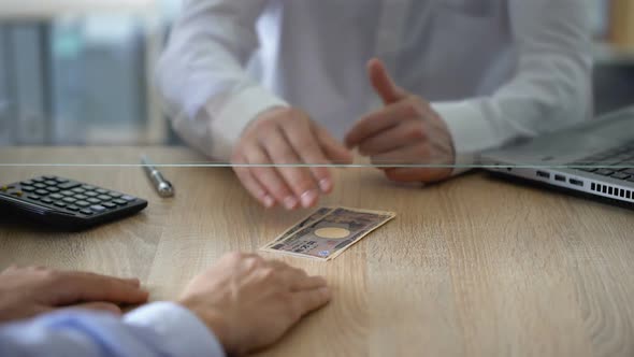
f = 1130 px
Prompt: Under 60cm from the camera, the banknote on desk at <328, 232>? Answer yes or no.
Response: No

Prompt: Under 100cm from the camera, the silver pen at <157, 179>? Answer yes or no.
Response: No

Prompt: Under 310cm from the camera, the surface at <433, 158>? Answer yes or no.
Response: Yes

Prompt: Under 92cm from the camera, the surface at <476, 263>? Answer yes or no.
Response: No

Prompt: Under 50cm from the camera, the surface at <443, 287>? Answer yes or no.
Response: No

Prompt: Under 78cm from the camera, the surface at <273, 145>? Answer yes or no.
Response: No

